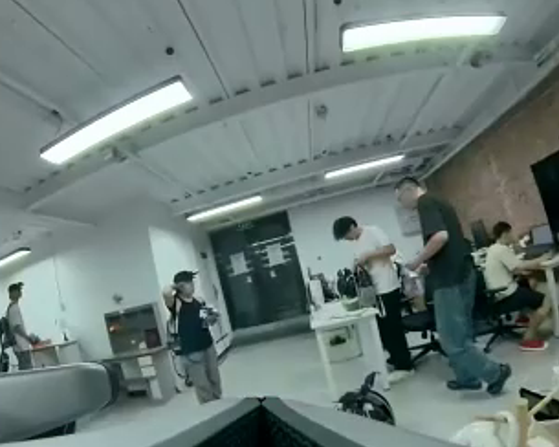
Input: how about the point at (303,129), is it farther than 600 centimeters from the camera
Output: Nope.
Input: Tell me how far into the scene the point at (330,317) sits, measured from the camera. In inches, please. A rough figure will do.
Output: 99 inches.
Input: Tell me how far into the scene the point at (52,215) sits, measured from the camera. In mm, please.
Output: 3049 millimeters.
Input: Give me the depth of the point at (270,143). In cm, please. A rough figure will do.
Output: 355 centimeters.
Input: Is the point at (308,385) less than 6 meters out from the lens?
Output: Yep.
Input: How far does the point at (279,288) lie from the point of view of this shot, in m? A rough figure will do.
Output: 5.22 meters.
